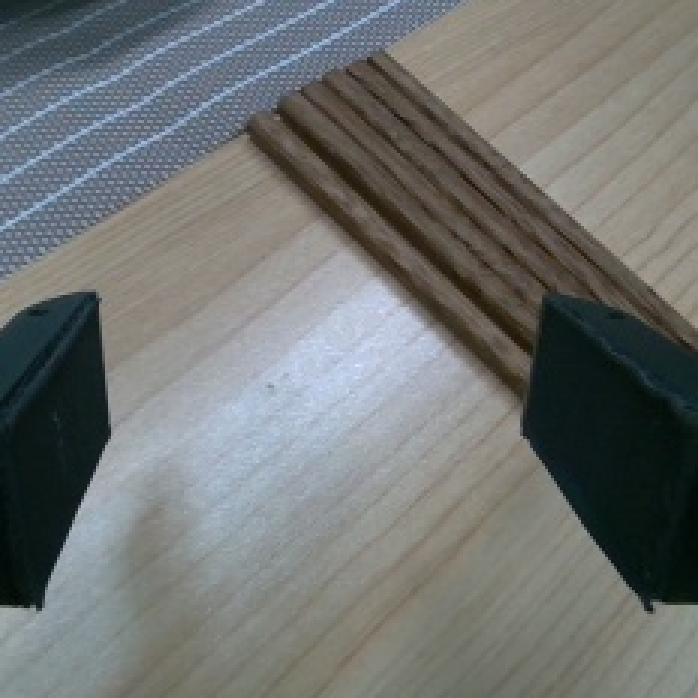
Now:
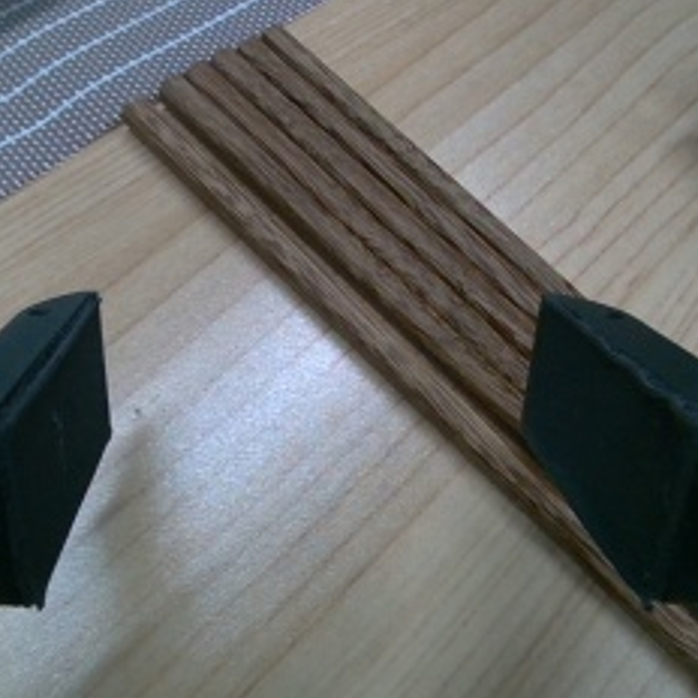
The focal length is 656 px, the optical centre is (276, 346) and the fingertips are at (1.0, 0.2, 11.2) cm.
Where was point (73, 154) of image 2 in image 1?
[201, 159]
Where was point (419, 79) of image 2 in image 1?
[507, 103]
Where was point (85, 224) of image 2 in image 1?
[214, 221]
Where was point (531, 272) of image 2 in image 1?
[616, 277]
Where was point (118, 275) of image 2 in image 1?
[246, 267]
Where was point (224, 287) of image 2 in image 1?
[341, 281]
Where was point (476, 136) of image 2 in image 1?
[561, 156]
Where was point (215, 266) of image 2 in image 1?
[332, 262]
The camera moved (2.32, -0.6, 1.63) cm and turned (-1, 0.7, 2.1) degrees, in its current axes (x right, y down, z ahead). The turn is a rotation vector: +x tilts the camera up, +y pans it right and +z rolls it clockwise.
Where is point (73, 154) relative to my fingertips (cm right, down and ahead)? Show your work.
Match in image 1: (201, 159)
Lens distortion: small
Without the rotation = (201, 159) rotated by (1, -0.7, -2.1) degrees = (185, 149)
Shift in x = 185 - 73 = 112 px
Pixels from centre = 185 - 276 = -91 px
Depth = (focal length * move right - pixels from centre * move ahead) / shift = (656 * 2.32 - (-91) * 1.63) / 112 = (1521.92 - (-148.33)) / 112 = 1670.25 / 112 = 14.9 cm
Right of the camera = (x - centre x) * depth / focal length = (73 - 276) * 14.9 / 656 = -4.6 cm
Down from the camera = (y - centre y) * depth / focal length = (154 - 346) * 14.9 / 656 = -4.4 cm
Offset = (right, down, depth) - fingertips = (-4.6, -4.4, 14.9) - (1.0, 0.2, 11.2) = (-5.6, -4.6, 3.7) cm
Would closing now pinch that exact spot? no
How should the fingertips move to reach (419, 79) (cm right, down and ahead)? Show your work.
Match in image 1: (507, 103)
Lens distortion: small
Without the rotation = (507, 103) rotated by (1, -0.7, -2.1) degrees = (490, 83)
Shift in x = 490 - 419 = 71 px
Pixels from centre = 490 - 276 = 214 px
Depth = (focal length * move right - pixels from centre * move ahead) / shift = (656 * 2.32 - 214 * 1.63) / 71 = (1521.92 - 348.82) / 71 = 1173.1 / 71 = 16.5 cm
Right of the camera = (x - centre x) * depth / focal length = (419 - 276) * 16.5 / 656 = 3.6 cm
Down from the camera = (y - centre y) * depth / focal length = (79 - 346) * 16.5 / 656 = -6.7 cm
Offset = (right, down, depth) - fingertips = (3.6, -6.7, 16.5) - (1.0, 0.2, 11.2) = (2.6, -6.9, 5.3) cm
Would closing now pinch that exact spot? no
